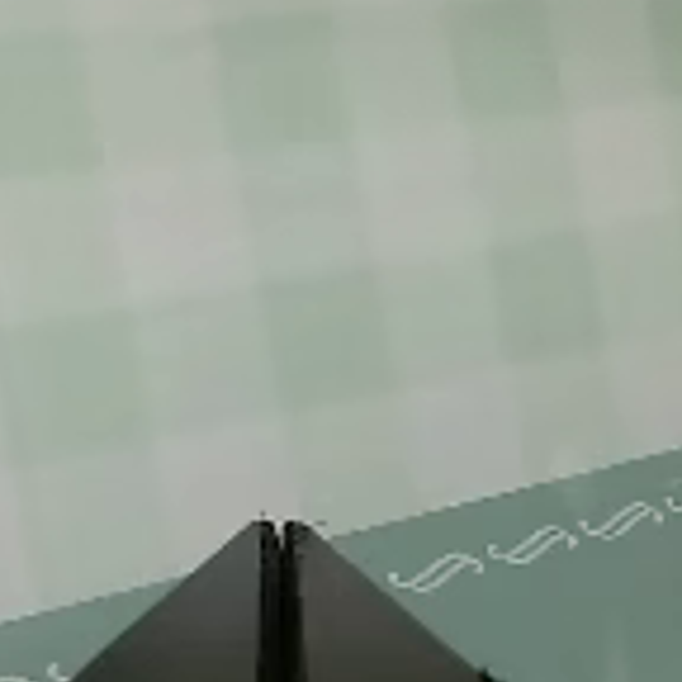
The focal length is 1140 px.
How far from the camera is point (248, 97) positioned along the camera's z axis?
34.0cm

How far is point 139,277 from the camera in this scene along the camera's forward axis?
324mm

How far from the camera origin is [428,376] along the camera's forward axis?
35.7cm

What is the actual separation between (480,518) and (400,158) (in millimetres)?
116

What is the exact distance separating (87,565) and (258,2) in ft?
0.566

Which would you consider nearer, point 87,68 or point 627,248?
point 87,68

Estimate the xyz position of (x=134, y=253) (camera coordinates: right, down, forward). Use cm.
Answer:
(-5.9, -2.5, 32.4)

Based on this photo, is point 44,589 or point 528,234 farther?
point 528,234

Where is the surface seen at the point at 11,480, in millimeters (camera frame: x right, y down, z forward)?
(-90, 38, 306)

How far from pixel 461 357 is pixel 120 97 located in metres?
0.131

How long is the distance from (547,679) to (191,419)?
14.5cm

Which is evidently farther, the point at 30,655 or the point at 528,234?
the point at 528,234

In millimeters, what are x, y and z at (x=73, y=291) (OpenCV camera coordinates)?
(-75, -14, 316)

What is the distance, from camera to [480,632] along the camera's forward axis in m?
0.358

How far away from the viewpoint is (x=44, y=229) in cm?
31.4

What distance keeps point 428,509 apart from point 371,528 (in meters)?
0.020

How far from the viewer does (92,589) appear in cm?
31.2

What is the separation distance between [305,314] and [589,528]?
12.0cm

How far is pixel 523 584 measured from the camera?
1.197 ft

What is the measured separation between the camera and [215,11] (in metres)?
0.337

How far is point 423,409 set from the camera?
356 mm
